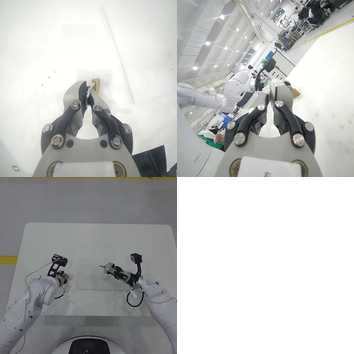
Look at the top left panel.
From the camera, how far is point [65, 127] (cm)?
6.8 centimeters.
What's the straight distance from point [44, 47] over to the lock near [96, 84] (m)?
0.131 meters.
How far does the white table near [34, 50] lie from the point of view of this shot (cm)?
16.2 centimeters.
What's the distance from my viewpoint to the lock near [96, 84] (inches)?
6.0 inches.
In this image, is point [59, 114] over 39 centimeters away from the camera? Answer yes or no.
No.
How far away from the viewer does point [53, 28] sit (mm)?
152 millimeters.
